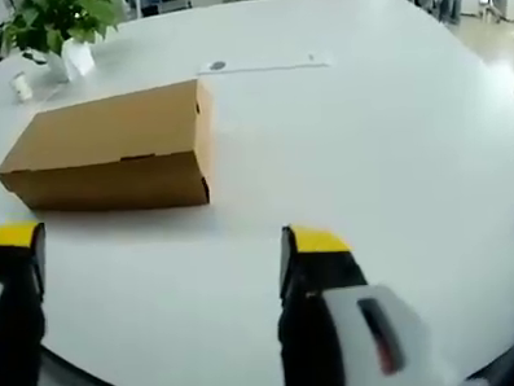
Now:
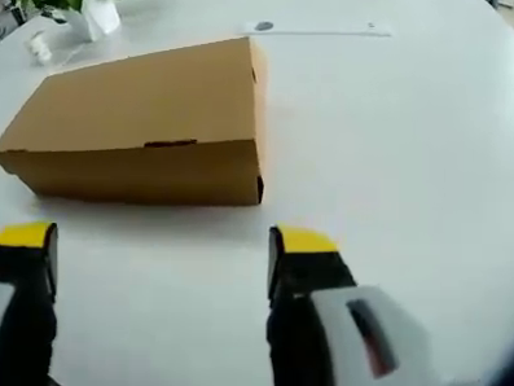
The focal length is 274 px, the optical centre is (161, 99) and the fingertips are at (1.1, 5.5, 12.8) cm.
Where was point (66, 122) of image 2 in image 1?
[59, 148]
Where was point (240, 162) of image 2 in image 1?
[187, 170]
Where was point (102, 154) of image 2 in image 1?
[88, 169]
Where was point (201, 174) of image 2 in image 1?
[159, 180]
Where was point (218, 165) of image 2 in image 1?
[170, 173]
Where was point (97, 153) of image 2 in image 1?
[84, 168]
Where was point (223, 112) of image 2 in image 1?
[174, 134]
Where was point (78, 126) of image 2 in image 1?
[69, 150]
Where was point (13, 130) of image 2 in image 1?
[13, 156]
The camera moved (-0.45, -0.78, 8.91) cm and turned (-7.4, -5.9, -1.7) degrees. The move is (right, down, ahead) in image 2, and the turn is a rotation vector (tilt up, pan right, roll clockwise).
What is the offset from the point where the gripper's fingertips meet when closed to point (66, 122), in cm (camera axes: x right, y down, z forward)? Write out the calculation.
Match in image 1: (59, 148)
Lens distortion: too large to triangulate
Estimated depth: about 26.6 cm
Right of the camera: about -9.7 cm
Down from the camera: about 2.3 cm
From the fingertips = (right, down, depth) - fingertips = (-9.7, 2.3, 26.6) - (1.1, 5.5, 12.8) = (-10.8, -3.2, 13.8) cm
Between the fingers? no
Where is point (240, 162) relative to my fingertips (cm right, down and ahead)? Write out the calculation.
Match in image 1: (187, 170)
Lens distortion: too large to triangulate
Estimated depth: about 18.9 cm
Right of the camera: about 5.7 cm
Down from the camera: about 4.5 cm
From the fingertips = (right, down, depth) - fingertips = (5.7, 4.5, 18.9) - (1.1, 5.5, 12.8) = (4.6, -1.0, 6.1) cm
Between the fingers? no
